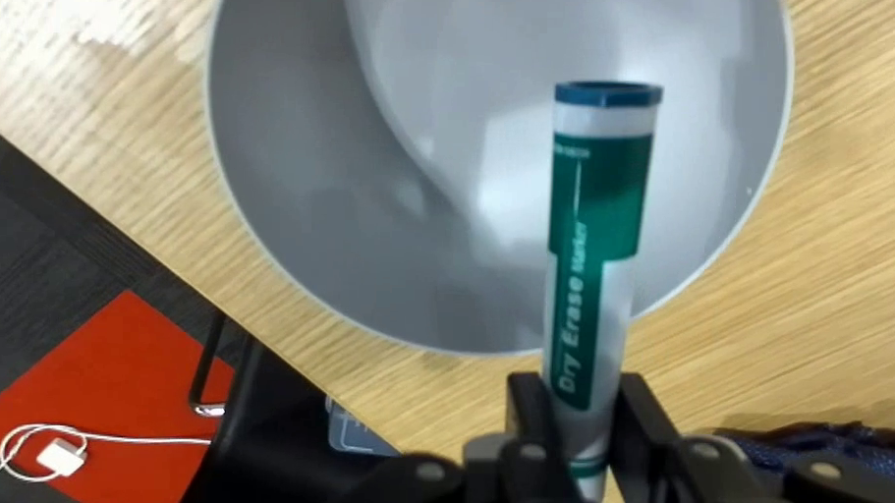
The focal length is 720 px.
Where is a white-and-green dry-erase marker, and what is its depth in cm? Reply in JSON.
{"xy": [605, 110], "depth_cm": 12.0}
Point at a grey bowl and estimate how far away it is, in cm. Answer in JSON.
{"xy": [382, 83], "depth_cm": 26.1}
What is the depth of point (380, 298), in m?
0.26
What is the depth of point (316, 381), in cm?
36.4
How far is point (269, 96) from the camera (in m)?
0.22
